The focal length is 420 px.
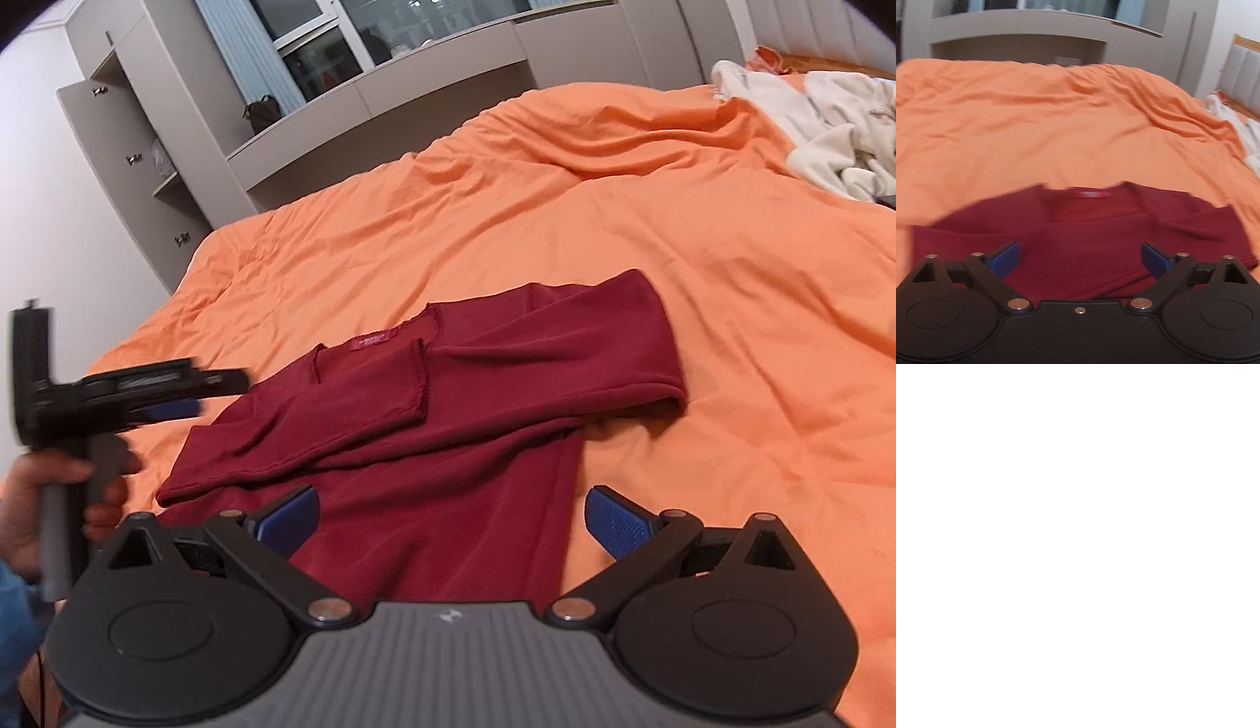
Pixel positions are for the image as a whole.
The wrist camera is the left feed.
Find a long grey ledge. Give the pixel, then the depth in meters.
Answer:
[391, 84], 1.324 meters

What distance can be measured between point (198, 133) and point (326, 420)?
191.9 cm

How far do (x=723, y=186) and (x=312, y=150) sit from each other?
1.672m

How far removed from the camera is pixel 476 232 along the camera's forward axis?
0.593 m

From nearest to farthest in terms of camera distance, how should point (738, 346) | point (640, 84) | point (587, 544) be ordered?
point (587, 544)
point (738, 346)
point (640, 84)

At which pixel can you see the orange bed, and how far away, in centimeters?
[699,268], 32.4 centimeters

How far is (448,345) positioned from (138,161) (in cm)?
231.4

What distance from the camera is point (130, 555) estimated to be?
0.213 feet

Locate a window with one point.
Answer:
(359, 34)

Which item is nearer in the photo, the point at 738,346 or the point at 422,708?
the point at 422,708

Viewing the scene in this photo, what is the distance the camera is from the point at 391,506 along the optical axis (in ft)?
0.807

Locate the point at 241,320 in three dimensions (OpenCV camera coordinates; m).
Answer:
(-0.459, -0.151, 0.808)

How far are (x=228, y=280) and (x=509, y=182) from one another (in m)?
0.853

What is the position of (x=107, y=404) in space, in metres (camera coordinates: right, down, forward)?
(-0.208, 0.008, 0.184)

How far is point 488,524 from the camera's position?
0.202 m

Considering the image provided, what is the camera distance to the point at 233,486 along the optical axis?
36.1cm

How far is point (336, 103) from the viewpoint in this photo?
137.3 cm

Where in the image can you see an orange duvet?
(643,236)

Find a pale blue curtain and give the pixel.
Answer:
(234, 34)

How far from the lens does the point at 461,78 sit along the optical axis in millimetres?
1303

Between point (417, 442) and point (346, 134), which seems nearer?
point (417, 442)

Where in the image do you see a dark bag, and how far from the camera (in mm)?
(262, 109), 1544 mm

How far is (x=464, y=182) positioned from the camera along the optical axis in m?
0.737
